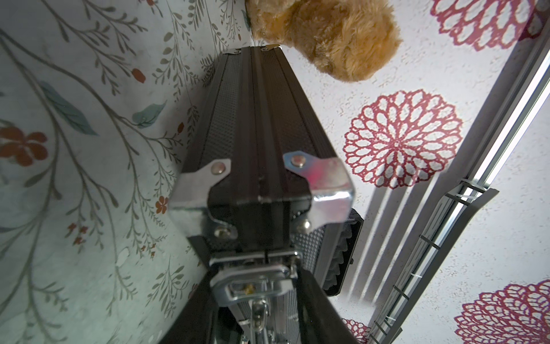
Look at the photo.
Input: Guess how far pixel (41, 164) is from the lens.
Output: Around 85 millimeters.
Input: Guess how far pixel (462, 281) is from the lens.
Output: Around 492 millimeters.
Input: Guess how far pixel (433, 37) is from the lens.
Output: Around 306 millimeters.
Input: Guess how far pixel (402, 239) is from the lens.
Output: Around 487 millimeters.
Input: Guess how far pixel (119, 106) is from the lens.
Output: Around 113 millimeters.
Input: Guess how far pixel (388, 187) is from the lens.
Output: Around 442 millimeters.
